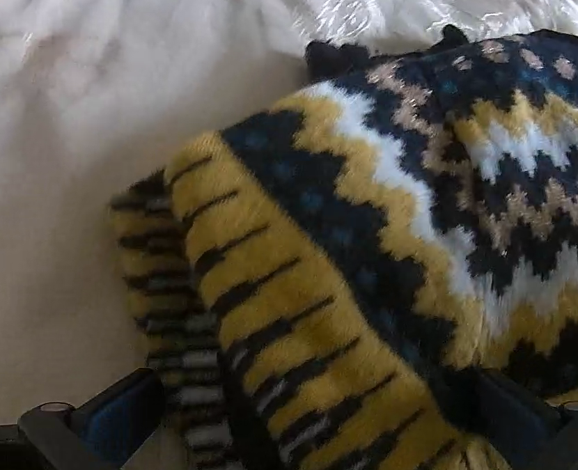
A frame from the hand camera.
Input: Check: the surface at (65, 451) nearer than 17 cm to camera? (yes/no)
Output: yes
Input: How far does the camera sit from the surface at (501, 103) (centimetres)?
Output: 17.0 cm
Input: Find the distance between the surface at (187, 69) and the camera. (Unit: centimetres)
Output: 17.5 cm
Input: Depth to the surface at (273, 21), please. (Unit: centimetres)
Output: 19.5 cm
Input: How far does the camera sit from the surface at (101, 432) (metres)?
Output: 0.100 m
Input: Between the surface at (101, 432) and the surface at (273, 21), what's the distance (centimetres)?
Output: 16.2 cm
